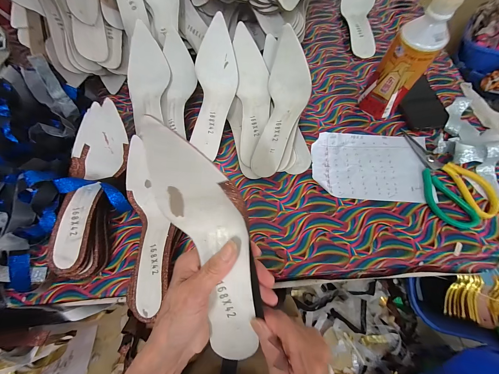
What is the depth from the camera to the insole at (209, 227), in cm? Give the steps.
Edges: (147, 115), (240, 360)
Actual size across the view ≈ 26.1 cm
Size in pixels = √((240 − 147)² + (360 − 115)²) = 262 px
Focal length ≈ 210 px
Distance from the camera = focal length × actual size / size in pixels = 210 × 26.1 / 262 = 20.9 cm
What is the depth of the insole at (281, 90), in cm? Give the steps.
Edges: (293, 29), (261, 177)
Actual size across the view ≈ 26.4 cm
Size in pixels = √((293 − 261)² + (177 − 29)²) = 151 px
Distance from the camera = focal length × actual size / size in pixels = 210 × 26.4 / 151 = 36.7 cm
